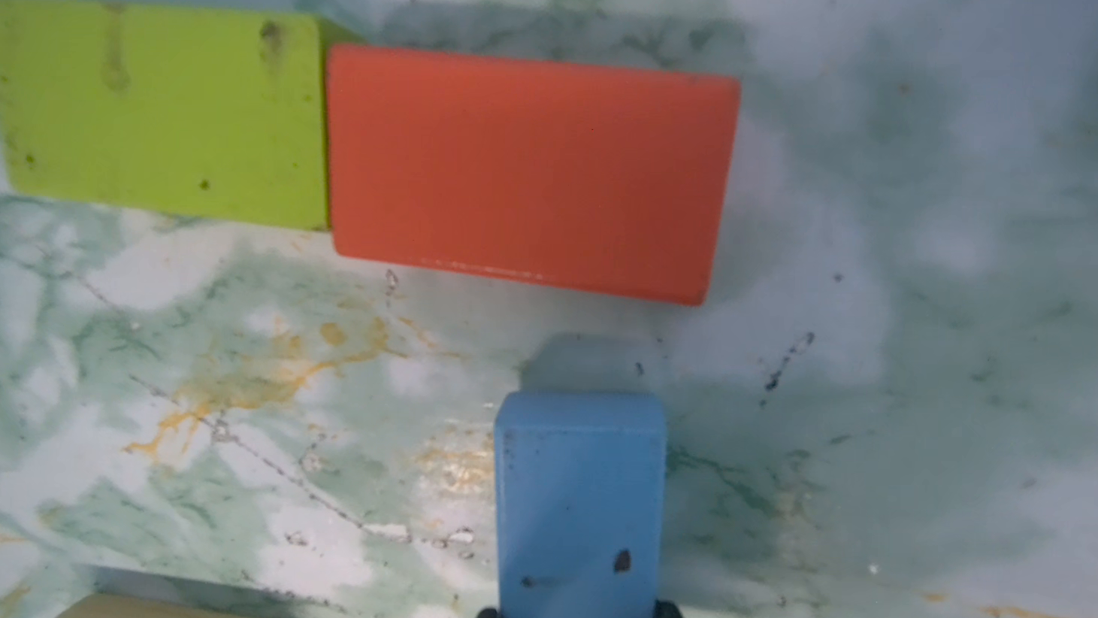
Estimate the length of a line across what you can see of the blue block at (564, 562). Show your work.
Real span ≈ 2.7 cm
Endpoints: (499, 561), (658, 564)
Span in pixels = √((658 − 499)² + (564 − 561)²) = 159 px
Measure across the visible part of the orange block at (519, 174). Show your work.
Real span ≈ 6.0 cm
Endpoints: (330, 158), (724, 192)
Span in pixels = √((724 − 330)² + (192 − 158)²) = 395 px
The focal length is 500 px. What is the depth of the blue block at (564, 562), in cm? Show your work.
Depth = focal length × real span ÷ span in pixels = 500 × 2.7 ÷ 159 = 8.5 cm
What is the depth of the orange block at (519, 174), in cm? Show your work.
Depth = focal length × real span ÷ span in pixels = 500 × 6.0 ÷ 395 = 7.6 cm
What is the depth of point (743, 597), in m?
0.10
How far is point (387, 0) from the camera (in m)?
0.09
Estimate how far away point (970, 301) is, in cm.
8.3
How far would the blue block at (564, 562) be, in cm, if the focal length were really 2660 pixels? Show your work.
Depth = focal length × real span ÷ span in pixels = 2660 × 2.7 ÷ 159 = 45.2 cm
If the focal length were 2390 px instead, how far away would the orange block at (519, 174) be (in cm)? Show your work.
Depth = focal length × real span ÷ span in pixels = 2390 × 6.0 ÷ 395 = 36.3 cm
